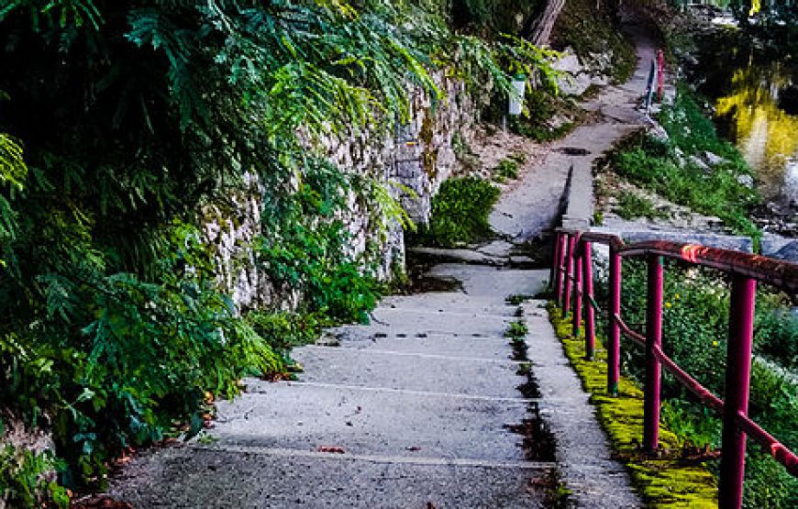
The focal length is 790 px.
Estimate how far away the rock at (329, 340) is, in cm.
616.6
